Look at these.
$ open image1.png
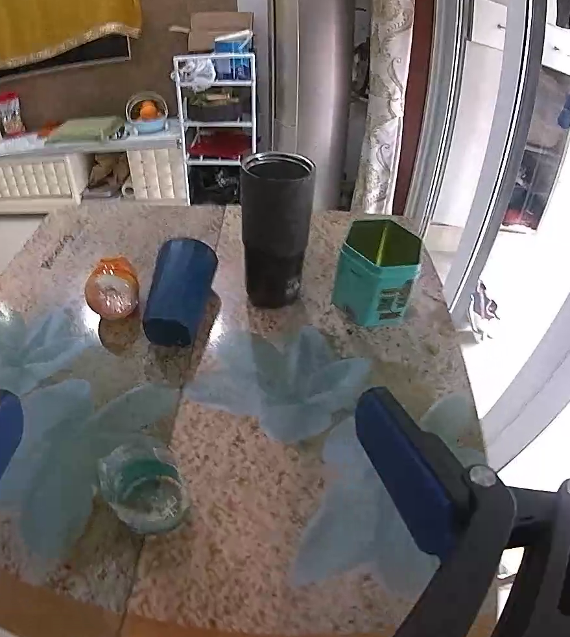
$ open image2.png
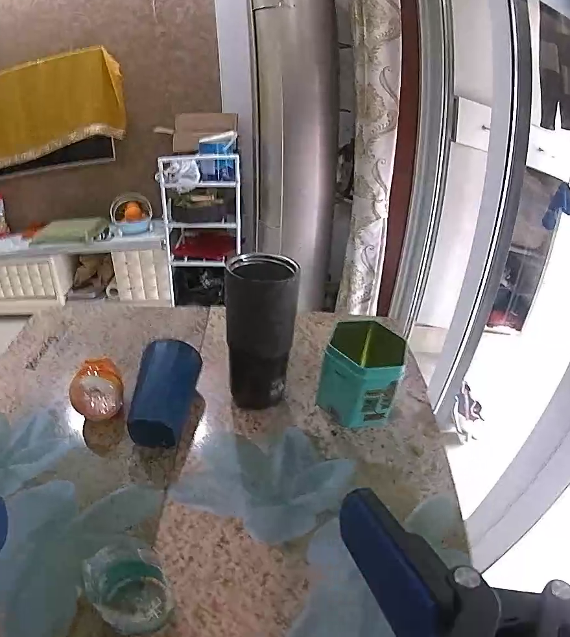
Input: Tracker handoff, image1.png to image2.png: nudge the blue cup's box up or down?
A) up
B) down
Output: B
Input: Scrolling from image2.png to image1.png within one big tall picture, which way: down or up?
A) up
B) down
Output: B
